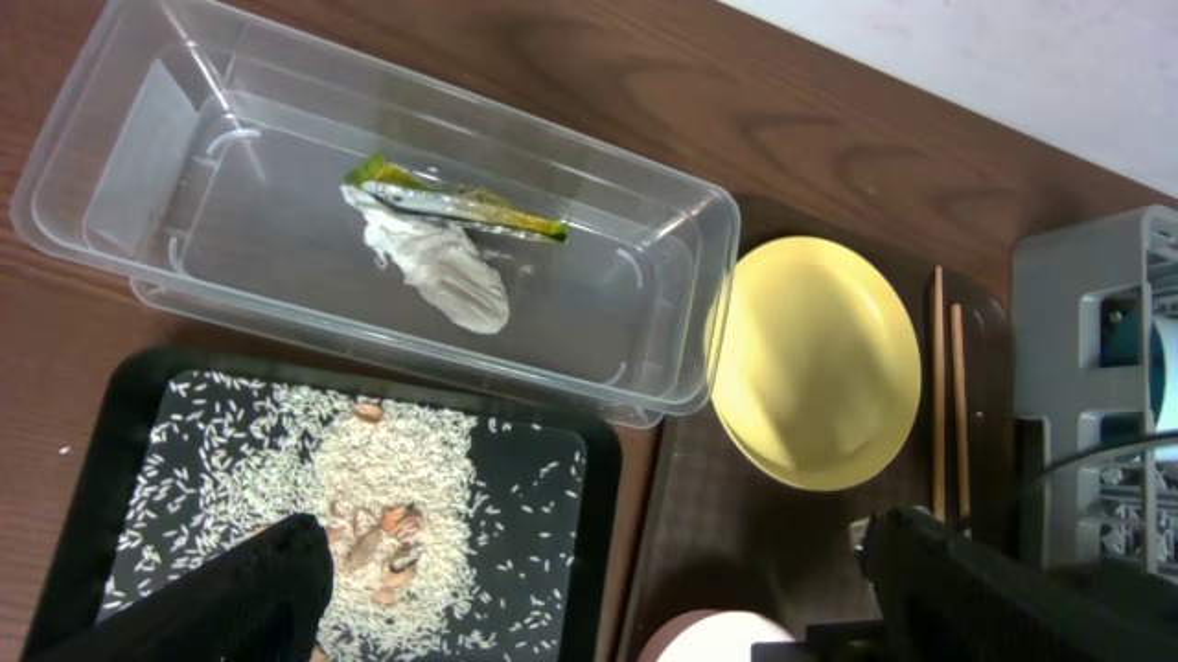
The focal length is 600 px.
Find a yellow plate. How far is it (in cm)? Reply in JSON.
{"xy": [816, 394], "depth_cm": 45.0}
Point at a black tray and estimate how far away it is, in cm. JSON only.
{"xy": [83, 559], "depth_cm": 29.8}
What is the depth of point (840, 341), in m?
0.464
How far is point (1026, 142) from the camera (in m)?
0.570
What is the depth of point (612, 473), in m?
0.393
